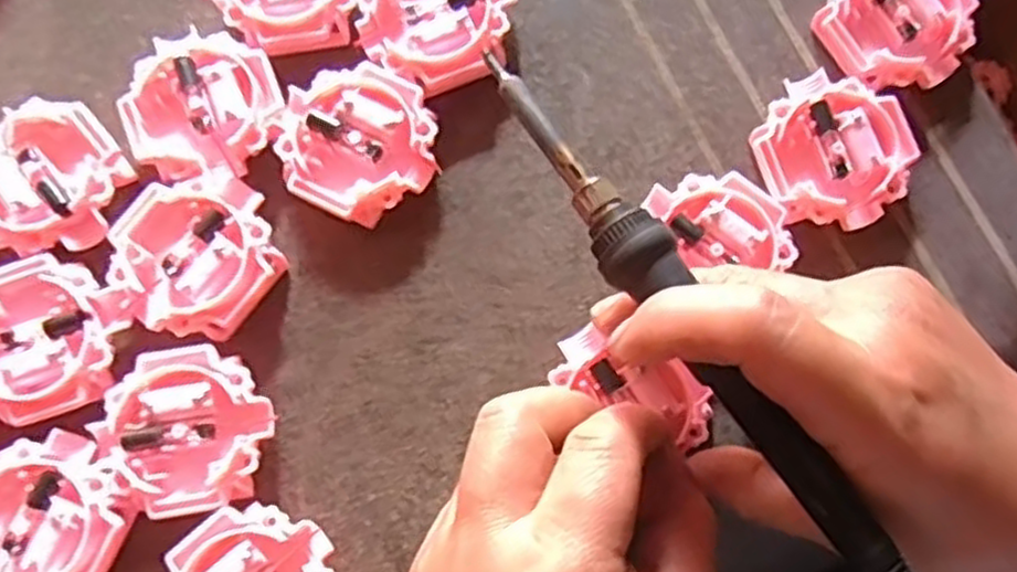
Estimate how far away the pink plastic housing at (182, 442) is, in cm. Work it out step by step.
Edges: (89, 429), (275, 429)
True size ≈ 6.1 cm
Apparent size = 275 - 89 = 186 px
Focal length ≈ 820 px
Depth = focal length * true size / apparent size = 820 * 6.1 / 186 = 26.9 cm
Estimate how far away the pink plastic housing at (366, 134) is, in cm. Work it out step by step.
Edges: (271, 145), (434, 143)
True size ≈ 5.7 cm
Apparent size = sqrt((434 - 271)^2 + (145 - 143)^2) = 163 px
Depth = focal length * true size / apparent size = 820 * 5.7 / 163 = 28.7 cm
